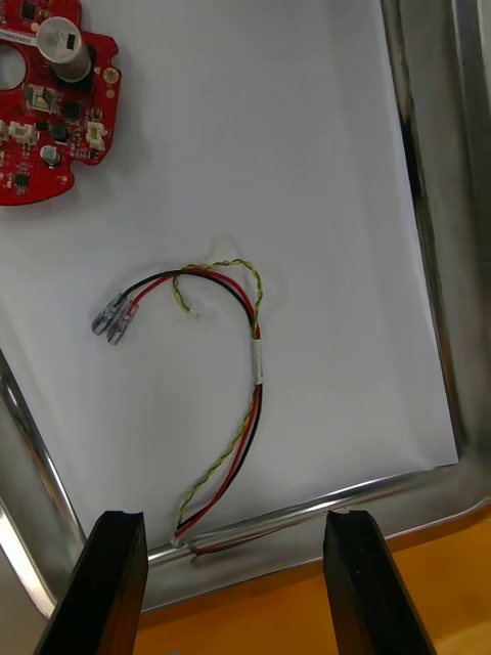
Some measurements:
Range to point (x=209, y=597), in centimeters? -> 20.7 centimeters
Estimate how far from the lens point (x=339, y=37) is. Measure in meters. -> 0.173 meters
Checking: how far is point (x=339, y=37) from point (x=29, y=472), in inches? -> 9.8 inches
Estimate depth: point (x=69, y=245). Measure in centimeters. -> 18.4 centimeters
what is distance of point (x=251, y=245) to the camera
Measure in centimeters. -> 19.2 centimeters
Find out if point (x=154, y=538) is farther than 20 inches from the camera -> no
